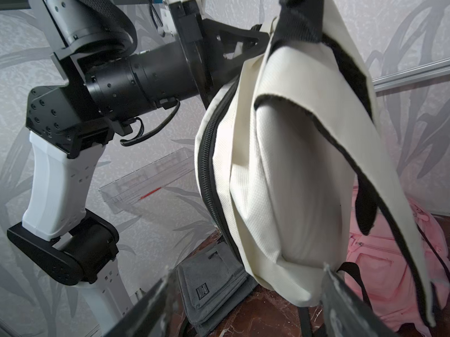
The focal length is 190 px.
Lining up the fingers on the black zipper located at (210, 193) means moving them 3 centimetres left and 2 centimetres up.
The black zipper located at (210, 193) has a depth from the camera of 13 centimetres.
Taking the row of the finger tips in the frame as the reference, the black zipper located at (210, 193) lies above it.
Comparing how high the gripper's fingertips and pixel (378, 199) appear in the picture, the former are lower.
